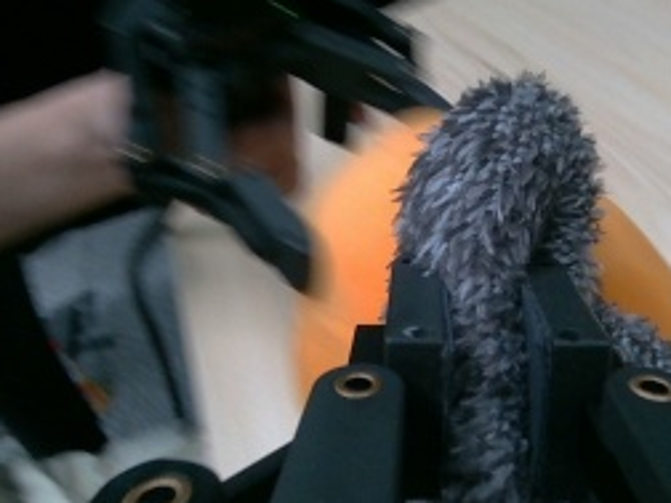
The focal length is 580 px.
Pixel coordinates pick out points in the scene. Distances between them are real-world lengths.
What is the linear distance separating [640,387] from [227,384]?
256 mm

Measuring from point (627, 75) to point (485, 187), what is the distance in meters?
0.34

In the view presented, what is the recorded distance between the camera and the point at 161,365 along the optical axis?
129.1 cm

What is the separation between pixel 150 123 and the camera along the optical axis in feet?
0.62

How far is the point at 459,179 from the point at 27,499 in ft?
1.33

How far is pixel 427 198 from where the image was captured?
9.1 centimetres

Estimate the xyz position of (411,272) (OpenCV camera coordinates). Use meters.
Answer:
(0.012, 0.003, 0.088)

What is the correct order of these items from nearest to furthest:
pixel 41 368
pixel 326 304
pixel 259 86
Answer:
pixel 326 304 → pixel 259 86 → pixel 41 368

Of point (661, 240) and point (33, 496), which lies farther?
point (33, 496)

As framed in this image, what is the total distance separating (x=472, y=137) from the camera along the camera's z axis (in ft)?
0.30

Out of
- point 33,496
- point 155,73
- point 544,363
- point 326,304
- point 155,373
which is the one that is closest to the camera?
point 544,363

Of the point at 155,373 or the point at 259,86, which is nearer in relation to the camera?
the point at 259,86

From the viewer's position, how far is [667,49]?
0.37 m

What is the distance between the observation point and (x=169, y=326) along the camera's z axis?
4.512 feet

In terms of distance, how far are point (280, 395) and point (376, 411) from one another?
22.9cm

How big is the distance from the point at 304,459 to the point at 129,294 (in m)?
1.57

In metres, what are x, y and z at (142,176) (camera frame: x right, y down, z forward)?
(-0.057, -0.022, 0.183)

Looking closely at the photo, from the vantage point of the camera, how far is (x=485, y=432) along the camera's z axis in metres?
0.07

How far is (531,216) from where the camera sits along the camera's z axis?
0.286 feet

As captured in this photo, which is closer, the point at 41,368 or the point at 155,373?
the point at 41,368

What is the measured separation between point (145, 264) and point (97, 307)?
0.15m

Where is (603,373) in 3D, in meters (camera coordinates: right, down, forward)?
(0.032, 0.015, 0.067)

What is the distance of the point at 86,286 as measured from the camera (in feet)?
5.33
